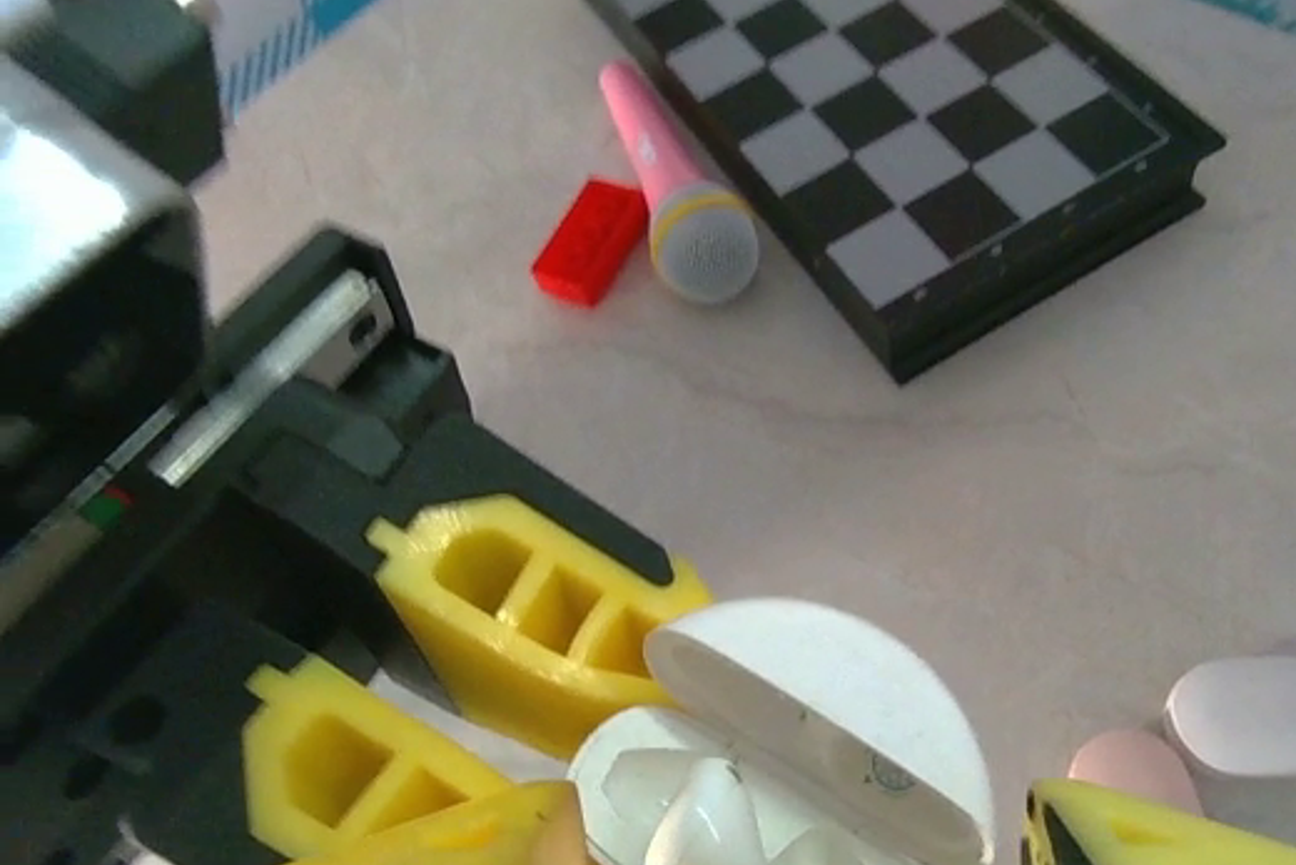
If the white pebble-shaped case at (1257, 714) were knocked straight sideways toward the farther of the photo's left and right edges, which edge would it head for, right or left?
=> left
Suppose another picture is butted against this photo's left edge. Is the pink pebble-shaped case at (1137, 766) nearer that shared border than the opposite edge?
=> no
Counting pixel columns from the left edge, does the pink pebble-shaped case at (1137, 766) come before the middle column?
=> no
